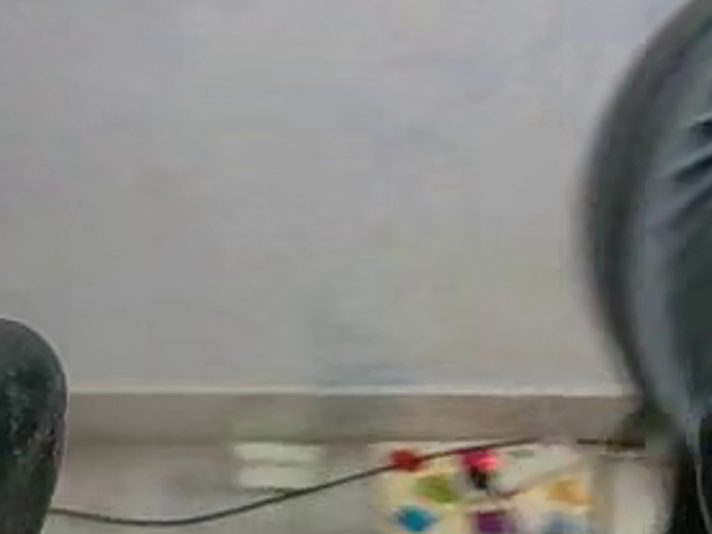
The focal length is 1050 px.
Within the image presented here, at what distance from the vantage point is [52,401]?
95 millimetres

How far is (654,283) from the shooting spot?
0.42m

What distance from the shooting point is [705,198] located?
16.41 inches

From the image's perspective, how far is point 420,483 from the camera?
4.214 feet

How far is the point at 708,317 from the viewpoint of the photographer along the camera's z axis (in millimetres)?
439

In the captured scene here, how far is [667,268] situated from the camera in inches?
16.71

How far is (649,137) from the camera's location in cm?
41.2
